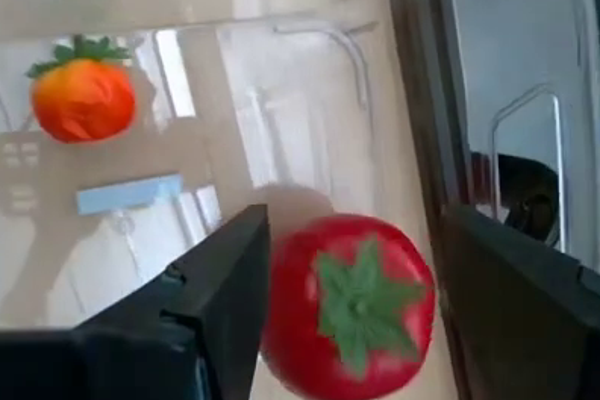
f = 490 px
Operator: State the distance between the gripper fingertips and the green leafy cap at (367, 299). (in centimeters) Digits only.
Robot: 7
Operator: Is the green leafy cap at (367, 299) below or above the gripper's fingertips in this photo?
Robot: below
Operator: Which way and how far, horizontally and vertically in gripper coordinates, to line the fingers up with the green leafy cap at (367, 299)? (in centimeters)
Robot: right: 1, down: 5
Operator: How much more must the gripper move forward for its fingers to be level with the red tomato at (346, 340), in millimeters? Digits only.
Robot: 35
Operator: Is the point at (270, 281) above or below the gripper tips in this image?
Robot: below
